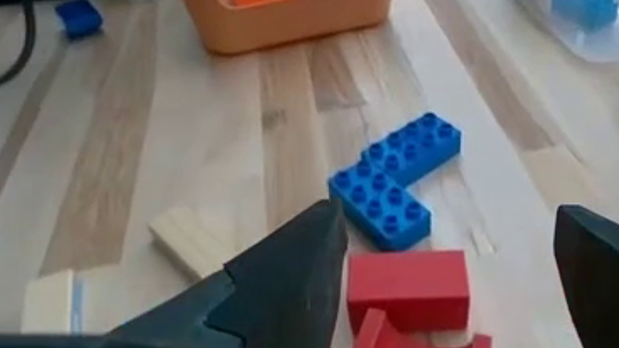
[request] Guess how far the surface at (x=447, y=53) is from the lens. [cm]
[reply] around 48 cm
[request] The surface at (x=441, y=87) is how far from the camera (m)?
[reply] around 0.44 m
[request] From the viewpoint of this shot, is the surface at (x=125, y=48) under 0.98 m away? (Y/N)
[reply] Y
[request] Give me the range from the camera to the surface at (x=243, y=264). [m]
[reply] around 0.08 m
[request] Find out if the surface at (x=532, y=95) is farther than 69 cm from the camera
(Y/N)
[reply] N
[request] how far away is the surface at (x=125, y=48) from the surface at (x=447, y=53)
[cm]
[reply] around 31 cm
